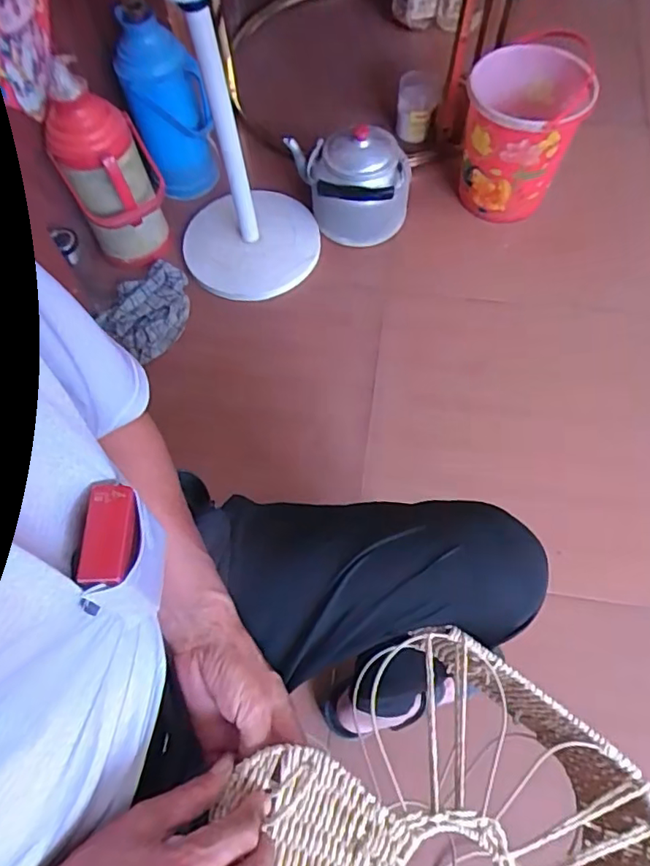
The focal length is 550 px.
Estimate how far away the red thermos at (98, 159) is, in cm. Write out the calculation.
Edges: (51, 61), (161, 255)
True size across the view ~ 41.9 cm
Apparent size = sqrt((161 - 51)**2 + (255 - 61)**2) = 223 px
Distance = focal length * true size / apparent size = 550 * 41.9 / 223 = 103.3 cm
